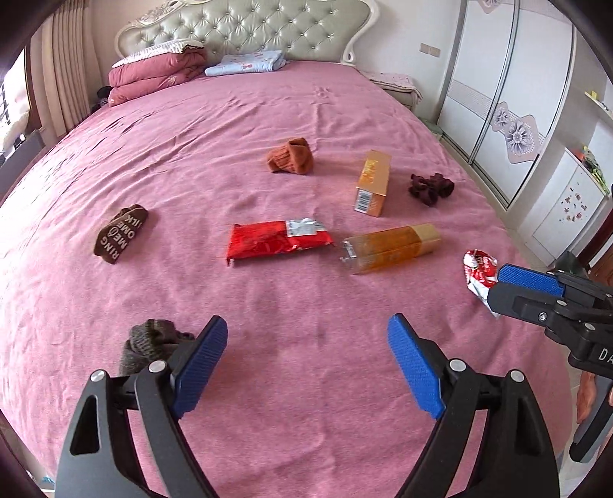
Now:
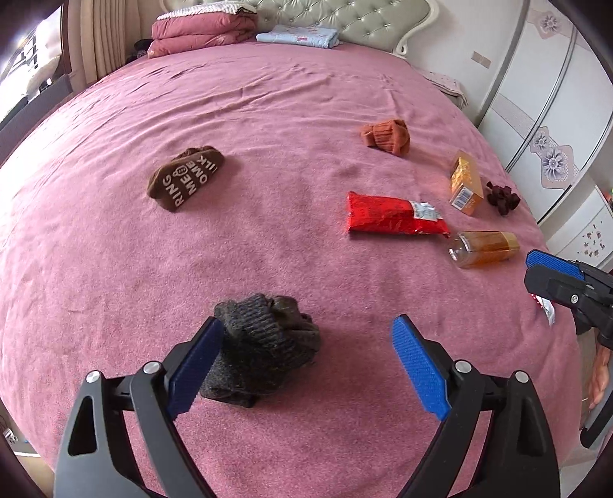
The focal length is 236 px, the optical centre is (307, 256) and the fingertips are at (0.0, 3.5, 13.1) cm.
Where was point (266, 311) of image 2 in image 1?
[146, 330]
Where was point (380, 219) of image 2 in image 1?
[253, 245]
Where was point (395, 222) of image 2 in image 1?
[272, 244]
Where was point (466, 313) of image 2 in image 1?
[354, 320]
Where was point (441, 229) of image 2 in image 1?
[322, 241]
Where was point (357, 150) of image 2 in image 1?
[260, 179]
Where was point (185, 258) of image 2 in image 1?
[119, 298]
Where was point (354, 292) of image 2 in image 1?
[231, 312]
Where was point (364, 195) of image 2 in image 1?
[244, 226]
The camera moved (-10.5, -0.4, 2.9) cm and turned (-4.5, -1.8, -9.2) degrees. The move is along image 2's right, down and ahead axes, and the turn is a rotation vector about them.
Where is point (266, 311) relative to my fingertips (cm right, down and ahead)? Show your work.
Match in image 1: (146, 330)
Lens distortion: too large to triangulate
Depth ≈ 12.4 cm
Right of the camera = (x − centre x) × depth ÷ focal length = (266 − 307) × 12.4 ÷ 236 = -2.2 cm
Down from the camera = (y − centre y) × depth ÷ focal length = (311 − 256) × 12.4 ÷ 236 = 2.9 cm
From the fingertips = (right, down, depth) − fingertips = (-2.2, 2.9, 12.4) − (0.0, 3.5, 13.1) = (-2.2, -0.6, -0.7) cm
If I closed now, would that point be between the fingertips? maybe
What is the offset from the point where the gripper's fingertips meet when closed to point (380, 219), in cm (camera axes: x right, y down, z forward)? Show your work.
Match in image 1: (253, 245)
Lens distortion: small
Without the rotation = (253, 245) rotated by (4.5, 1.8, 9.2) degrees = (264, 219)
Parallax in x = 264 − 380 = -116 px
Pixels from centre = 264 − 307 = -43 px
Depth = (focal length × move right − pixels from centre × move ahead) ÷ parallax = (236 × (-10.5) − (-43) × 2.9) ÷ (-116) = (-2478 − (-124.7)) ÷ (-116) = -2353.3 ÷ (-116) = 20.3 cm
Right of the camera ≈ 6.5 cm
Down from the camera ≈ -3.3 cm
From the fingertips = (right, down, depth) − fingertips = (6.5, -3.3, 20.3) − (0.0, 3.5, 13.1) = (6.5, -6.8, 7.2) cm
If I closed now, would that point be between the fingertips? no
